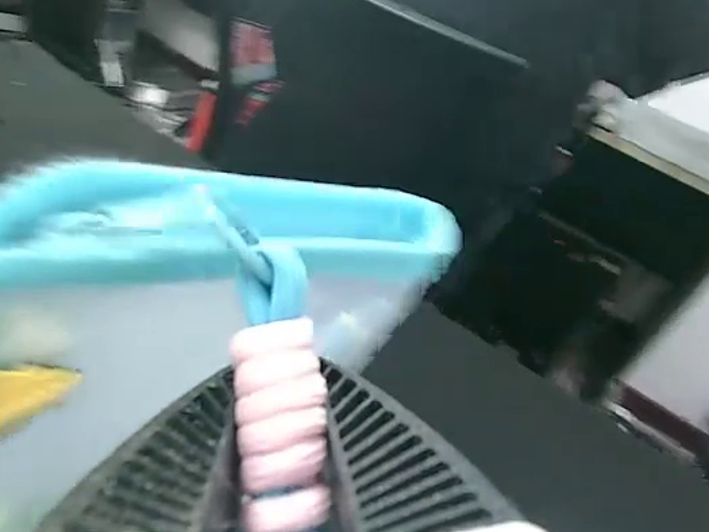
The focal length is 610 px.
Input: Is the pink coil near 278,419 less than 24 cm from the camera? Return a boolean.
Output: True
